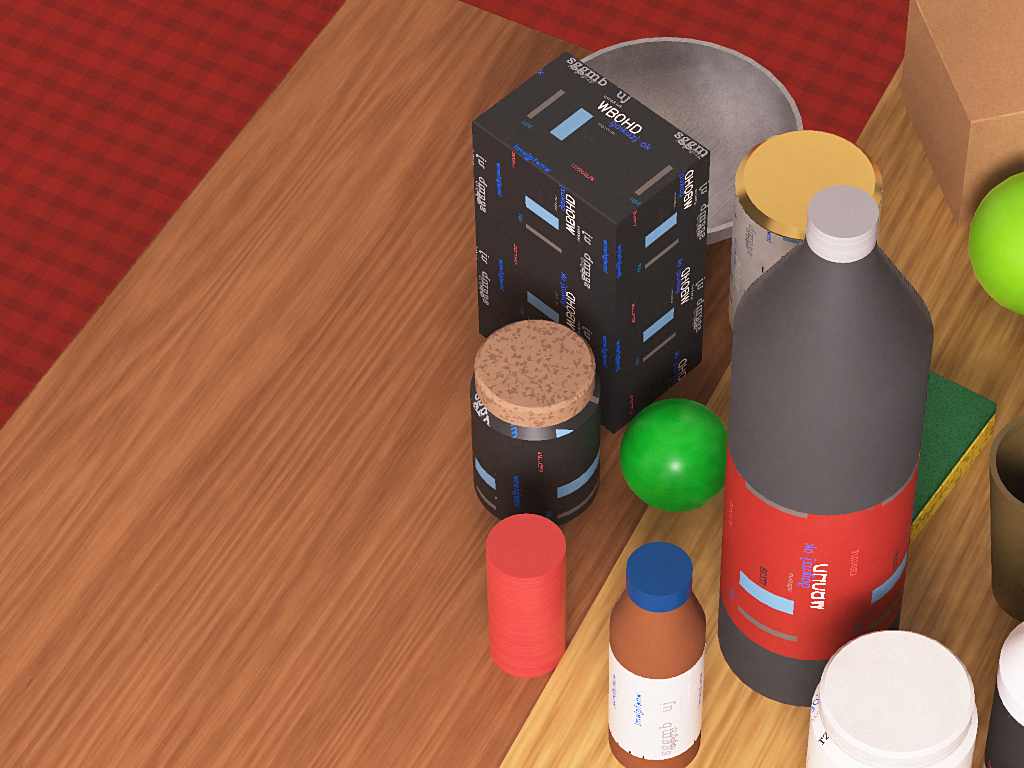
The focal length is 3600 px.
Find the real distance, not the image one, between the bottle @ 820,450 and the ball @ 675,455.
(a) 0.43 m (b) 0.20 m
b
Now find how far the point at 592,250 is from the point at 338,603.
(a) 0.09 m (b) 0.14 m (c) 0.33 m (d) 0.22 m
d
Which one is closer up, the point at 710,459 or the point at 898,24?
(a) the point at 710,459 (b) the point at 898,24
a
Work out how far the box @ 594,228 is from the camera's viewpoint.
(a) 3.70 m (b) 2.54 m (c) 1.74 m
c
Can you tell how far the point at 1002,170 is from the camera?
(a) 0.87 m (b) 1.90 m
b
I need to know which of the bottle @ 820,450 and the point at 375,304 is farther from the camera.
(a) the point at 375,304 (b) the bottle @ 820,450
a
